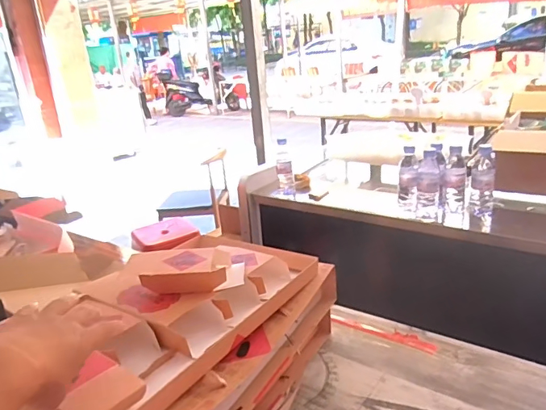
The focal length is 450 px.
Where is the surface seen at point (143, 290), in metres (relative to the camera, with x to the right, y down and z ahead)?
(-0.202, 0.133, 0.715)

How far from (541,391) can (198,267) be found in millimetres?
577

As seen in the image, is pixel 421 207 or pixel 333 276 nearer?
pixel 333 276

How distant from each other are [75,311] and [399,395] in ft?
1.692

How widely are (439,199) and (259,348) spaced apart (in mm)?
747

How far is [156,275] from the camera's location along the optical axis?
26.91 inches

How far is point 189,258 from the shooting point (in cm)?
73.2

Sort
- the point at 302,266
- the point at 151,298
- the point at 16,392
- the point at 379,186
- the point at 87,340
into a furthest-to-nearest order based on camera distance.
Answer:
the point at 379,186, the point at 302,266, the point at 151,298, the point at 87,340, the point at 16,392

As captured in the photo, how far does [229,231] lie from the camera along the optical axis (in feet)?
7.694

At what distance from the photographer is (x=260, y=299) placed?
29.49 inches

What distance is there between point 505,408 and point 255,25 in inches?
97.37

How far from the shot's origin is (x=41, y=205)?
1608mm

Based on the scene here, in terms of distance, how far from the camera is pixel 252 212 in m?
1.573

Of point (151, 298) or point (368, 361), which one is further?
point (368, 361)

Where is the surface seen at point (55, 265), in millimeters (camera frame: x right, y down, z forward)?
(-557, 154, 1177)

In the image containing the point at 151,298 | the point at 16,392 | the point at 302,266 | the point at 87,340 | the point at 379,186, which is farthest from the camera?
the point at 379,186

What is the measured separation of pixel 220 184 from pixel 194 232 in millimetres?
684

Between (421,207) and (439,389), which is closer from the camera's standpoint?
(439,389)

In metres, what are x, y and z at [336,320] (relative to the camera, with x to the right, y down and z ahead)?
(0.131, 0.237, 0.927)

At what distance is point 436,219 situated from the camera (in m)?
1.214

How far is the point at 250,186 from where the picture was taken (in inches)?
61.00

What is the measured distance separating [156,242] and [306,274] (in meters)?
1.613

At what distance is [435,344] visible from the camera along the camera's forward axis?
0.840 m
